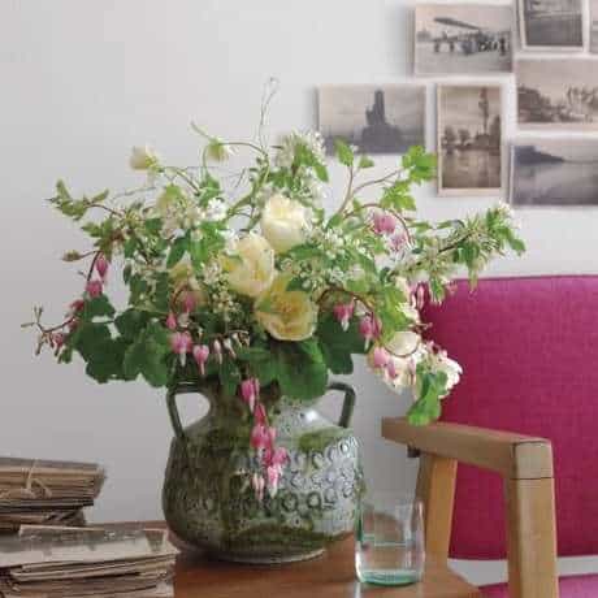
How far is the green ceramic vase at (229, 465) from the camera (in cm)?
121.8
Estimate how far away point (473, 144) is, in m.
1.831
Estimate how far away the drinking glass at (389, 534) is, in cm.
117.9
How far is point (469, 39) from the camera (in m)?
1.826
